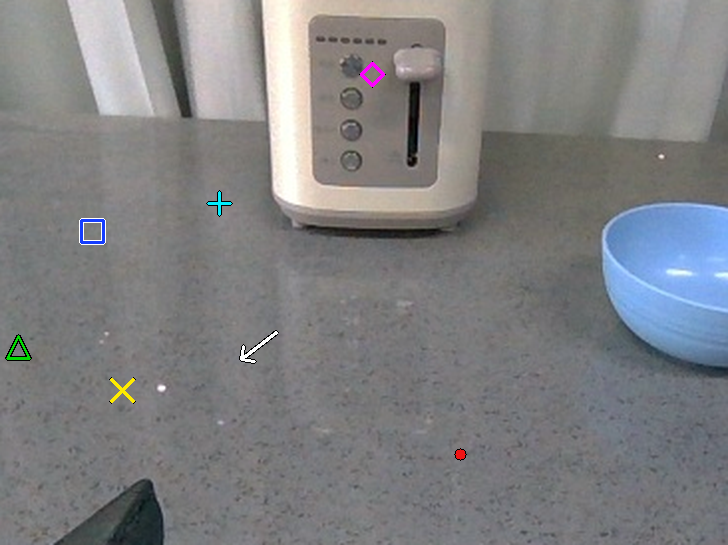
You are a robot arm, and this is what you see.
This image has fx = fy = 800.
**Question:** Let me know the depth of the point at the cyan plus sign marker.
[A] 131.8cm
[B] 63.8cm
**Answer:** B

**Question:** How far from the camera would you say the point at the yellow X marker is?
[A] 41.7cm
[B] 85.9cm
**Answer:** A

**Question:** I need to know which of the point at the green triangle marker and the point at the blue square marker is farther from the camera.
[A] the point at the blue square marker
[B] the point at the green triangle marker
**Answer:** A

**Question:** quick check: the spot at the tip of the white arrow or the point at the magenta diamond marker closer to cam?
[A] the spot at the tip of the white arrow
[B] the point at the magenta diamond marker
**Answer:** A

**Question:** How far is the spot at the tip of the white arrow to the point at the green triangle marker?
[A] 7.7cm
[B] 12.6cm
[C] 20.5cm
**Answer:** B

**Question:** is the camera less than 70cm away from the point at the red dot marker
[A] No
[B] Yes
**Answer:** B

